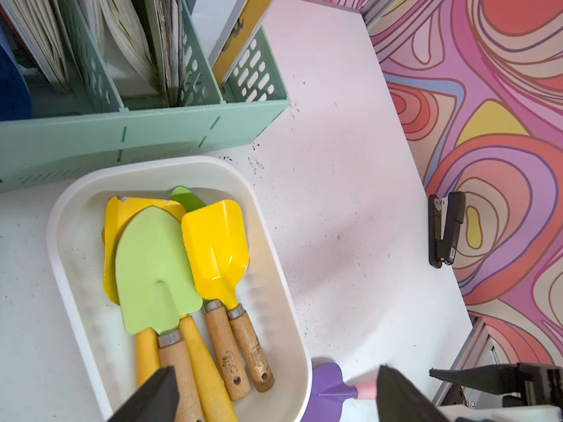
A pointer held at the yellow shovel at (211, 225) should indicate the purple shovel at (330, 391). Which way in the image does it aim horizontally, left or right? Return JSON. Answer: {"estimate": "right"}
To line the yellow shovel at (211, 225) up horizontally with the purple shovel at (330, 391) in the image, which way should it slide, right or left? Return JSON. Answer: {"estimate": "right"}
